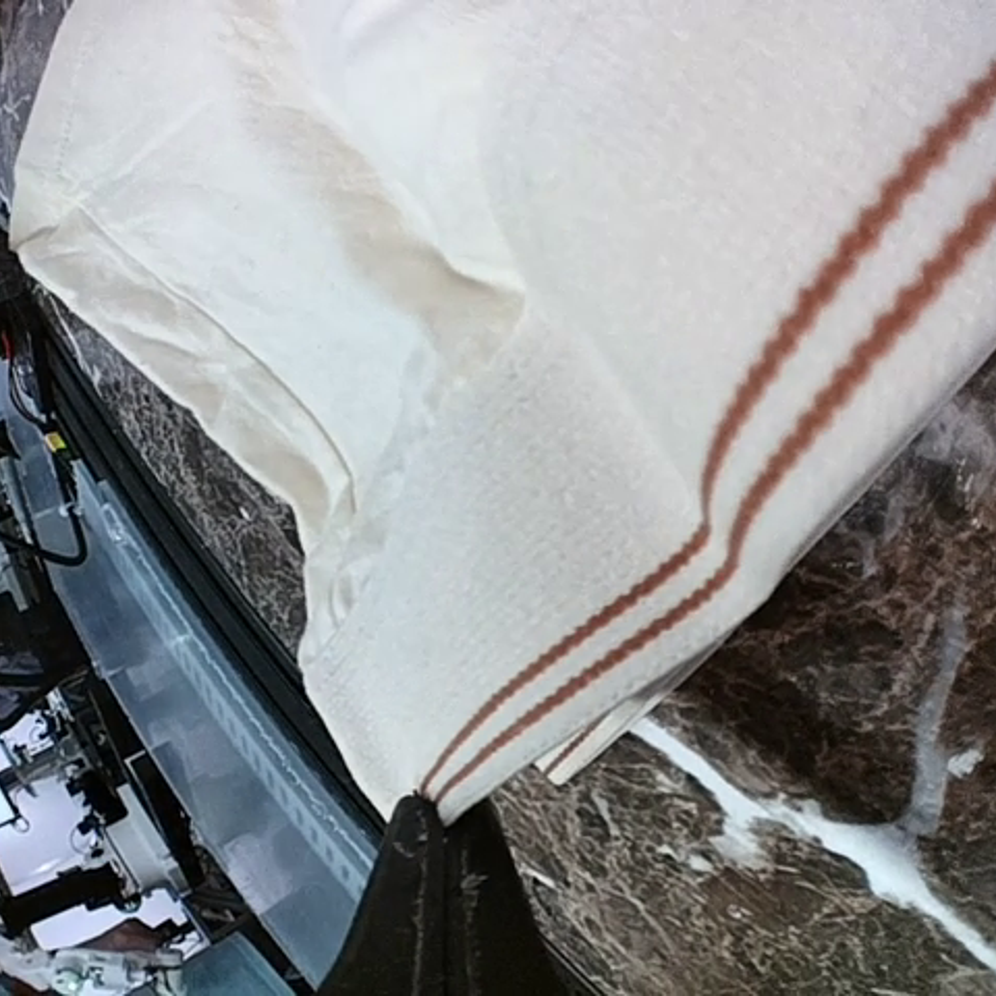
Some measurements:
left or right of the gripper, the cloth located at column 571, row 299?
right
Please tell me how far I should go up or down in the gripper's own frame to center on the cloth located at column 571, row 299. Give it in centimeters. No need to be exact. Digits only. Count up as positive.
7
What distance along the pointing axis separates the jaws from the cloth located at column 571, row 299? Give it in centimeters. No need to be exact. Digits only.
2
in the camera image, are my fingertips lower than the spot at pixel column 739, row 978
no
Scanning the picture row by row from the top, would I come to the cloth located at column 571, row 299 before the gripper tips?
yes
